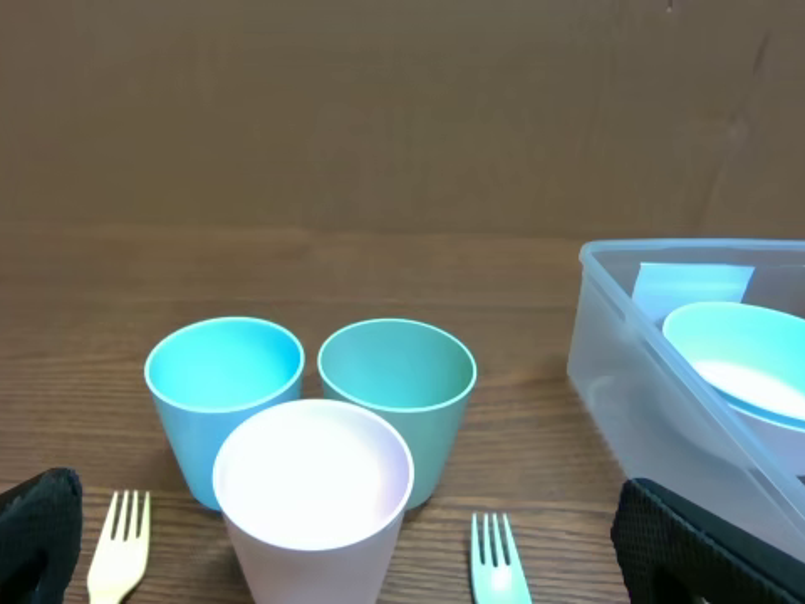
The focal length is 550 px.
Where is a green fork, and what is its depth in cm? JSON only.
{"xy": [490, 551], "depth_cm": 27.0}
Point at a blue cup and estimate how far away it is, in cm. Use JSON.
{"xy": [225, 366], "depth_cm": 30.3}
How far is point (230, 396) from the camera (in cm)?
30.8
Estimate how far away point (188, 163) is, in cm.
57.8
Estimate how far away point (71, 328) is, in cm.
43.7
